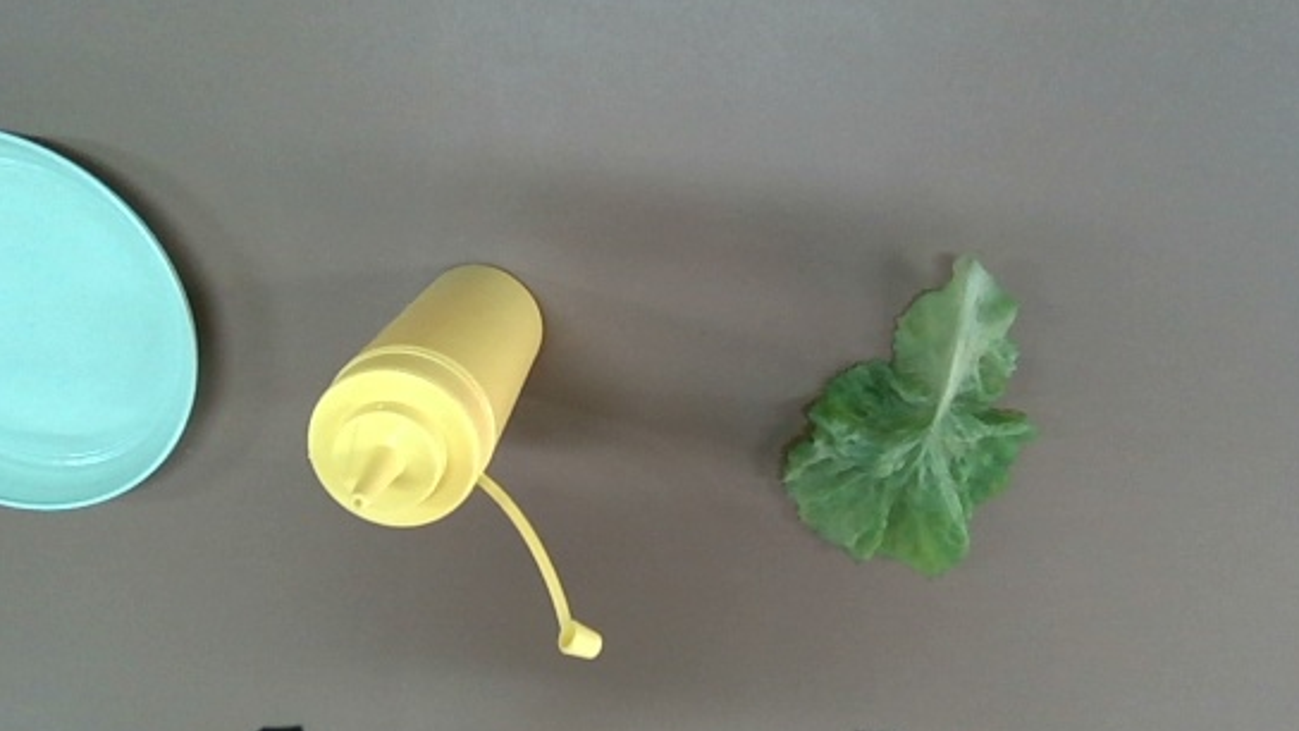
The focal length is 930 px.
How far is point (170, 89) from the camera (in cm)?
43.8
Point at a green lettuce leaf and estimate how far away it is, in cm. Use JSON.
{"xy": [913, 428], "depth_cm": 47.5}
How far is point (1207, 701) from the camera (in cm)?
55.0
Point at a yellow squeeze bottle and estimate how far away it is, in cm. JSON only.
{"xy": [426, 400], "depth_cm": 32.0}
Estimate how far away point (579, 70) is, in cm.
43.0
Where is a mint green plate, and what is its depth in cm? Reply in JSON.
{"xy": [13, 321], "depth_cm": 47.6}
